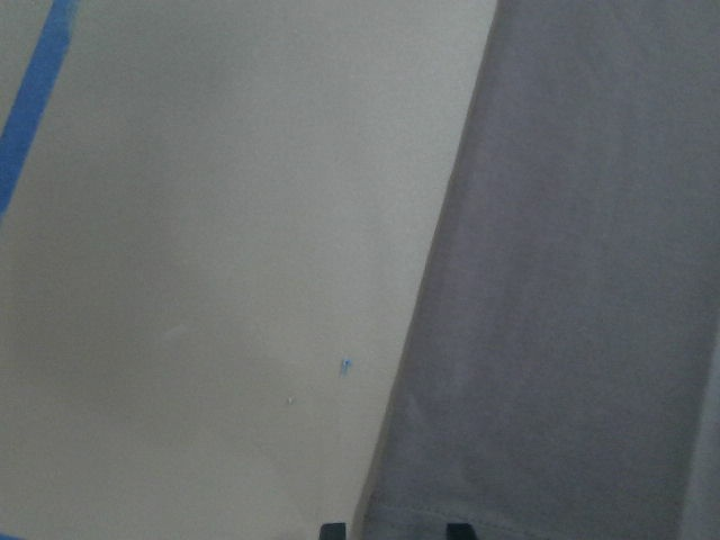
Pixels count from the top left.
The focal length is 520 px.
the depth at the point at (x=514, y=474) in cm? A rough figure will do. Write numbers in words.
eighteen centimetres
What's the camera's distance to the point at (x=476, y=101) in cm? A rough figure will do. Write numbers in words.
nineteen centimetres
In this picture, how far from the camera is the point at (x=348, y=97) in cm? A rough figure will do. Write numbers in words.
eighteen centimetres
How far from the camera would you say the point at (x=39, y=356) is in cm? A rough figure will do. Write numbers in words.
seventeen centimetres
Let me check the distance from the point at (x=39, y=356) to the point at (x=348, y=97). Answer in cm. A rough figure will do. Write numbers in words.
thirteen centimetres
What depth does the camera see the point at (x=565, y=226) at in cm? A rough figure will do. Write numbers in words.
nineteen centimetres
